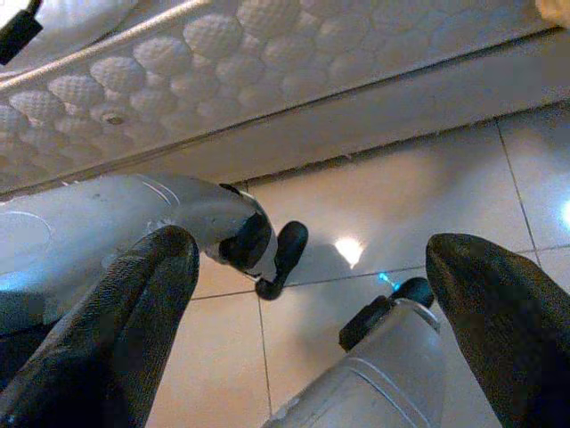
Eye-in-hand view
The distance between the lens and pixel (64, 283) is 19.9 cm.
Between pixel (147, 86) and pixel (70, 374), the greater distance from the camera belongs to pixel (147, 86).
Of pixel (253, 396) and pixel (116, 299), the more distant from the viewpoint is pixel (253, 396).
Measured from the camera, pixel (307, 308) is 71.7 cm away.
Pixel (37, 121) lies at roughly 50.0 cm from the camera.
